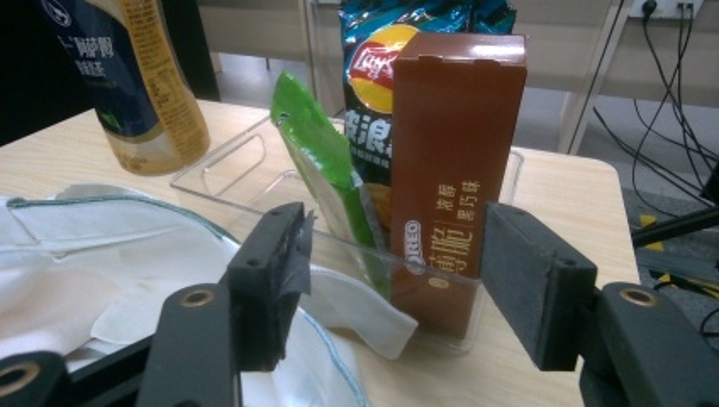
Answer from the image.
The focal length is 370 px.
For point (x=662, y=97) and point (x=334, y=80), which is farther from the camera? point (x=334, y=80)
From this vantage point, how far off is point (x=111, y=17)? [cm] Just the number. 17.7
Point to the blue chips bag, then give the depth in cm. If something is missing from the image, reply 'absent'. (x=382, y=51), 24.1 cm
